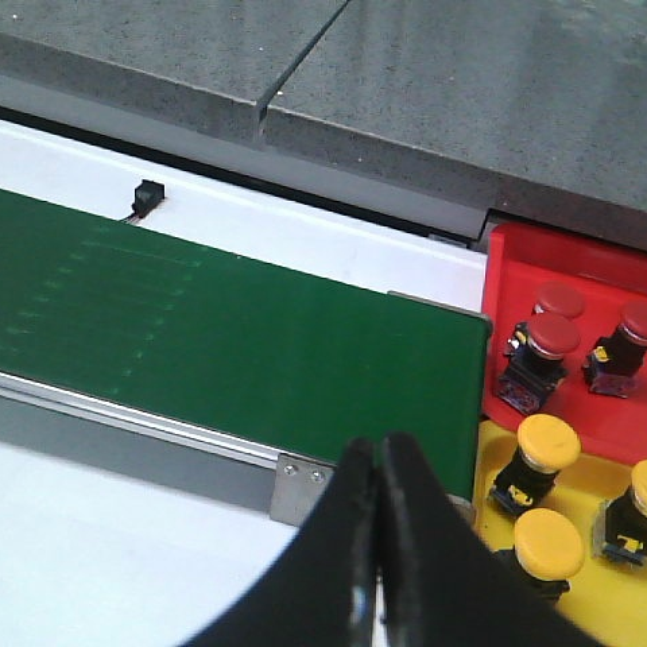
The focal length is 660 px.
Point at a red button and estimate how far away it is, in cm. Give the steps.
Position in the image: (558, 297)
Edge pixels: (537, 293), (584, 305)
Apparent size = √((584 − 537)² + (305 − 293)²) = 49 px
Actual size ≈ 3.5 cm
Depth = focal length × actual size / apparent size = 660 × 3.5 / 49 = 47.1 cm
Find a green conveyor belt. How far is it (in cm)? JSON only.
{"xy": [120, 313], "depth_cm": 41.7}
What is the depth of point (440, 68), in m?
0.721
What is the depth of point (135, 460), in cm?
42.4
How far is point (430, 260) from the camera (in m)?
0.625
